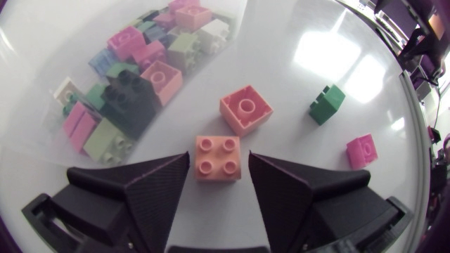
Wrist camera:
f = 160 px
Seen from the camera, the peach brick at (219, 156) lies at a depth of 10 centimetres.
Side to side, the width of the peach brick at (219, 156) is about 3 centimetres.
